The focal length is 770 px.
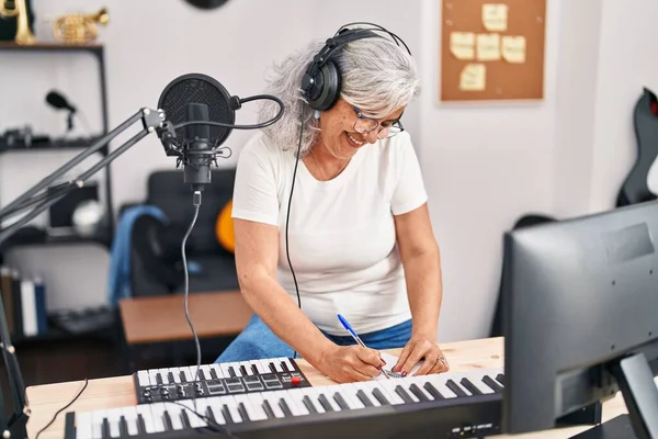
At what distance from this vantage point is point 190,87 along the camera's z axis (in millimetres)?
1296

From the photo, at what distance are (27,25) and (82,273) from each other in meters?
1.36

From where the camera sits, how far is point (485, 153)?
306 cm

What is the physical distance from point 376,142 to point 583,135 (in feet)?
4.65

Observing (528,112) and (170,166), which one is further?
(170,166)

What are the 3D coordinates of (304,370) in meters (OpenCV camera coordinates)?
(-0.05, 0.30, 1.53)

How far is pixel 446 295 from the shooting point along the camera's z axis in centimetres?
313

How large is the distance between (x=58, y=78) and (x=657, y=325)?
3633 mm

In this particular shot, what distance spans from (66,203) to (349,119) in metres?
2.74

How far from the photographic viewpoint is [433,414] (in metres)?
1.24

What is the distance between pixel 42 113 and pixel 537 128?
2595 mm

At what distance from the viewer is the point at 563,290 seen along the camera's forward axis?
3.42 ft

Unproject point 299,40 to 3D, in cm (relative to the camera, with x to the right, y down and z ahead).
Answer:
(-17, -103, 442)

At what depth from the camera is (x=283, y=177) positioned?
1776mm

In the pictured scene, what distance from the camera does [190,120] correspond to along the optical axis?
3.99 ft

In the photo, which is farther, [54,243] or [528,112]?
[54,243]

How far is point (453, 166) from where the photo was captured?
3.04 metres

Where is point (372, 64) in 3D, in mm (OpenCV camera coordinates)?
(92, -330, 1631)

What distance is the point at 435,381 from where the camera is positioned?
1.37 metres

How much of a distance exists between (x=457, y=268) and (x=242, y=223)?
5.15 ft

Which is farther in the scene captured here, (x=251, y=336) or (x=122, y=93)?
(x=122, y=93)

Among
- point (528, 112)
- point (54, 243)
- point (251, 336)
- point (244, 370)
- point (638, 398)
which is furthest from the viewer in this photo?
point (54, 243)

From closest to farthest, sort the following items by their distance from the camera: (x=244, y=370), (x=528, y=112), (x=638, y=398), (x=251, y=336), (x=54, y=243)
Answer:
(x=638, y=398) < (x=244, y=370) < (x=251, y=336) < (x=528, y=112) < (x=54, y=243)
